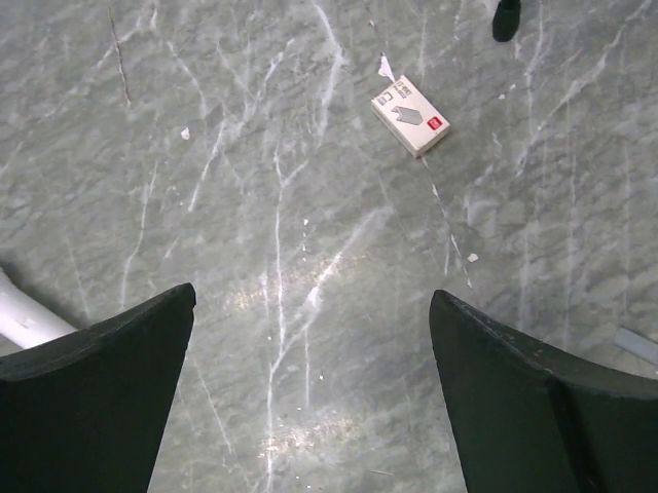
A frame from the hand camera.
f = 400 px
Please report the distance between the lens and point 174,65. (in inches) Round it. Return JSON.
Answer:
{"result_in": 14}
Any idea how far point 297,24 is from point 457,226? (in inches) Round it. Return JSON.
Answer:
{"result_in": 8}
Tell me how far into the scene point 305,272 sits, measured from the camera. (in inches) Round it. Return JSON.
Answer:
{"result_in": 12}
